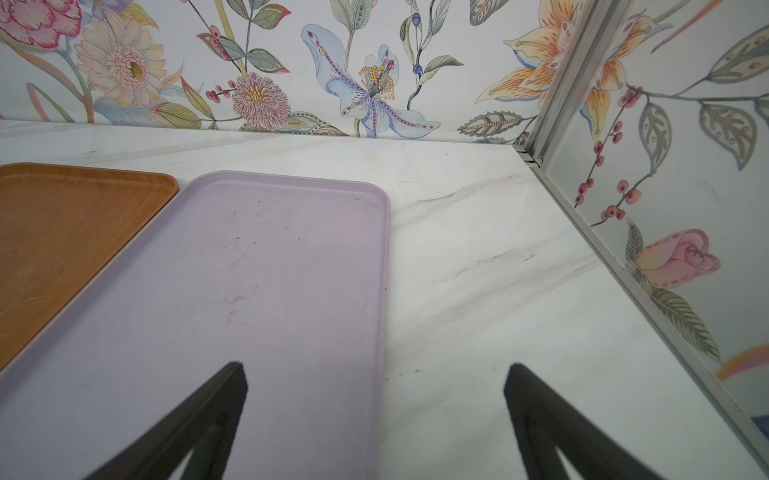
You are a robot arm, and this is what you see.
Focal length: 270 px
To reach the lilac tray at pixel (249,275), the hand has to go left.
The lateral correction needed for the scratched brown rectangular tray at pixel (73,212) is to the left.
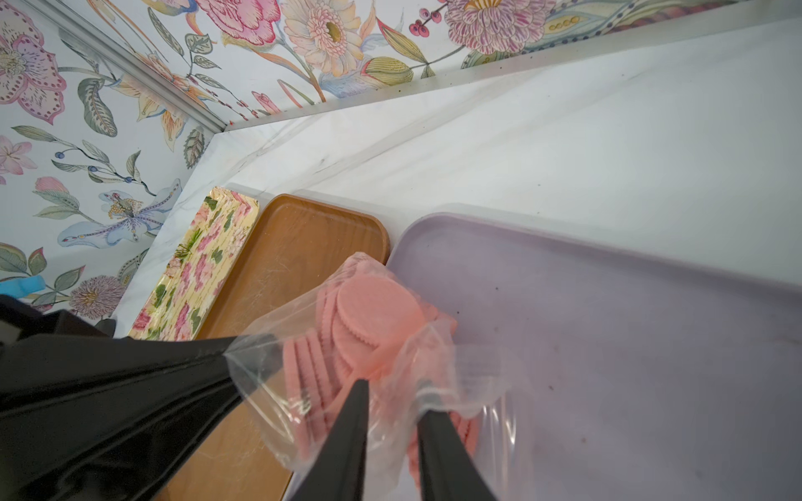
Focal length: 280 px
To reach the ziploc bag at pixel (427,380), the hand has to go right.
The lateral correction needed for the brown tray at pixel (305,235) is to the left.
